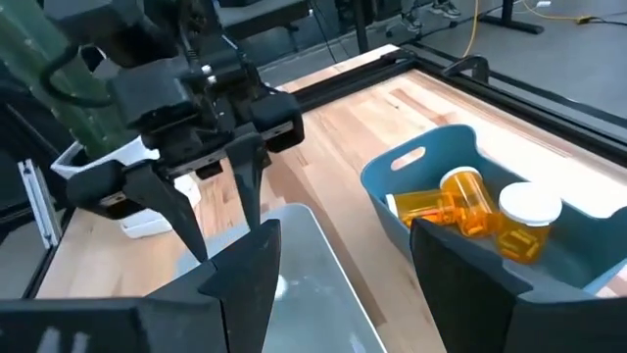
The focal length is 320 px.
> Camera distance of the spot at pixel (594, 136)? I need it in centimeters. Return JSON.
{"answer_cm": 38.4}
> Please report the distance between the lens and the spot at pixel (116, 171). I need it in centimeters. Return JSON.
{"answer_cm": 23.7}
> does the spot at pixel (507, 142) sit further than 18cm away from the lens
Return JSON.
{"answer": true}
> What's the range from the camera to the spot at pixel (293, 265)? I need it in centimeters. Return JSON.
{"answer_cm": 34.8}
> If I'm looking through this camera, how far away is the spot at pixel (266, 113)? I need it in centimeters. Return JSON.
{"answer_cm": 25.8}
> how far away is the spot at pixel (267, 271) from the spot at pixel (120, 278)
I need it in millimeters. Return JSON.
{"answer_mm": 417}
